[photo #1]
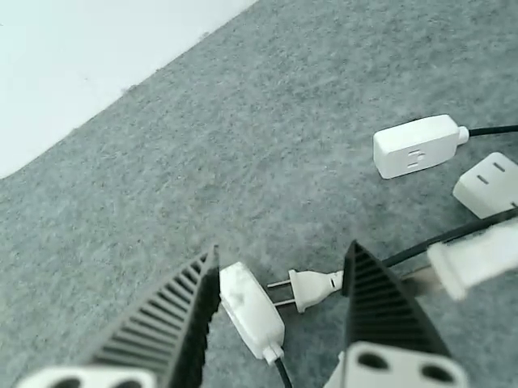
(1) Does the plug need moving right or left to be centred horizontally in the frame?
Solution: left
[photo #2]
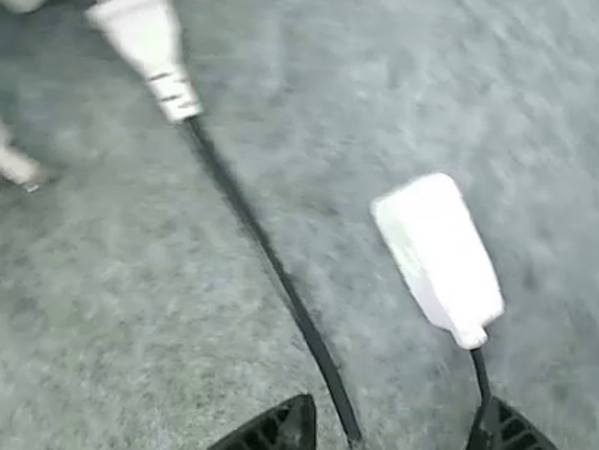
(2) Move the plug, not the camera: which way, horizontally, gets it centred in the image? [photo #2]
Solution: left
